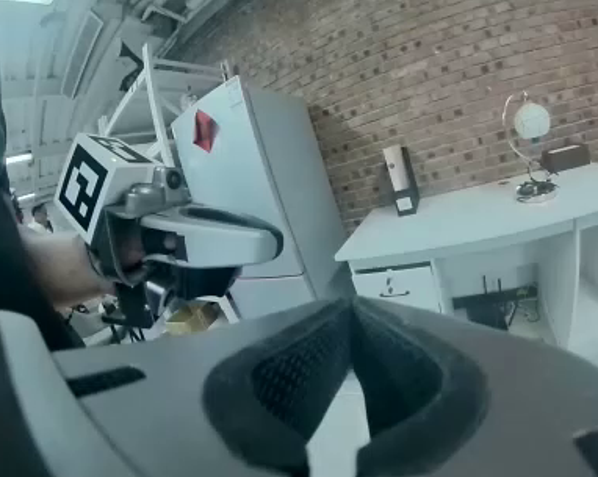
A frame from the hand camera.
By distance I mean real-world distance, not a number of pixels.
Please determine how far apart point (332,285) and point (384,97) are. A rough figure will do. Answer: Approximately 40in.
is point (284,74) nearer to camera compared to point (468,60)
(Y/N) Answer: N.
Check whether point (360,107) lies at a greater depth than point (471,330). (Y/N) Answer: Y.
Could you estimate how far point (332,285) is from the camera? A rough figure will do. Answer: Approximately 47in.
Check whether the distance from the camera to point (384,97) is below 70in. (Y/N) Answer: Y.
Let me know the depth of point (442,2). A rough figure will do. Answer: Approximately 26in.
